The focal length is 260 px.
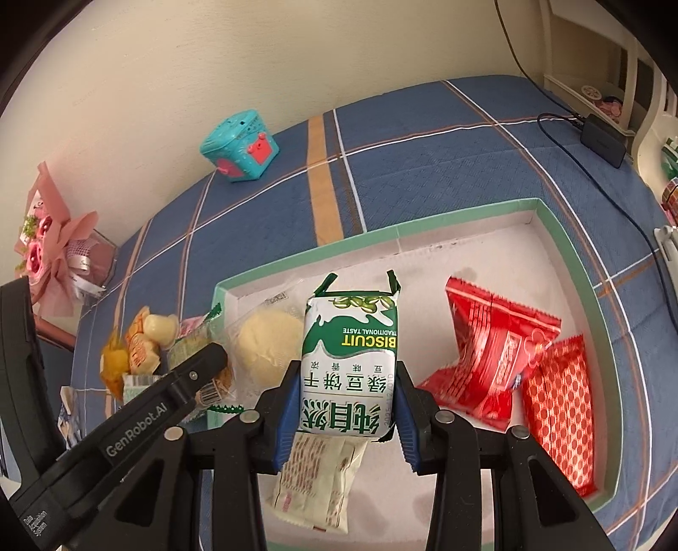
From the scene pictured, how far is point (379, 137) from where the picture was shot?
0.878ft

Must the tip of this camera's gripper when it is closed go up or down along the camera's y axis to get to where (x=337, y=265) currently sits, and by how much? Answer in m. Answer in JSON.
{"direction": "up", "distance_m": 0.064}

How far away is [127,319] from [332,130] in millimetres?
445

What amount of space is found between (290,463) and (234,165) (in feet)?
1.14

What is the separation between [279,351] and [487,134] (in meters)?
0.31

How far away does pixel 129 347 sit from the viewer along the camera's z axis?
0.25 metres

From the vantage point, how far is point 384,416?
98 millimetres

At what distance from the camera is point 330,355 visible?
4.11 inches

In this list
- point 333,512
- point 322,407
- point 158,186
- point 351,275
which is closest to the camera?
point 322,407

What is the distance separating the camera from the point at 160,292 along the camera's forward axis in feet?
1.01

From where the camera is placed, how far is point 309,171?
0.913ft

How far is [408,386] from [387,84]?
459 mm

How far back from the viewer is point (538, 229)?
16.2 cm

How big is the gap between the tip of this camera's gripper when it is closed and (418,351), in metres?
0.06

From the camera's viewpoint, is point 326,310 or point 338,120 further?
point 338,120

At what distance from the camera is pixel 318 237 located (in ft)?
0.78

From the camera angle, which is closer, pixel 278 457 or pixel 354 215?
pixel 278 457

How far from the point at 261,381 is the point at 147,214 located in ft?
1.90

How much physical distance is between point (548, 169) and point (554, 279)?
0.13 metres

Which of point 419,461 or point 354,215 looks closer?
point 419,461

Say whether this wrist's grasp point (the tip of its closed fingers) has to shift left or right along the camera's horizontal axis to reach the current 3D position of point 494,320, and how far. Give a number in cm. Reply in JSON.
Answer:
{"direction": "right", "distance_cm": 7.5}

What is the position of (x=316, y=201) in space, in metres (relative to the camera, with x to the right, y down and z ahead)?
(-0.028, -0.100, 0.255)

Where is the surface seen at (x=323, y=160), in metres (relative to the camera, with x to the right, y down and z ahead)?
(-0.024, -0.164, 0.278)

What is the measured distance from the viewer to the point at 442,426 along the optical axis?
0.235 feet

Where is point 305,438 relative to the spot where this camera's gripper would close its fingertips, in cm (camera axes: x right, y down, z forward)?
(-2.7, 6.0, 3.0)

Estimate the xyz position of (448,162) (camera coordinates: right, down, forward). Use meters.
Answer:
(0.105, -0.138, 0.221)

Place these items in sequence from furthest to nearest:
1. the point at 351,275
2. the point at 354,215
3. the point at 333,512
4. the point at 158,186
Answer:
the point at 158,186 → the point at 354,215 → the point at 351,275 → the point at 333,512
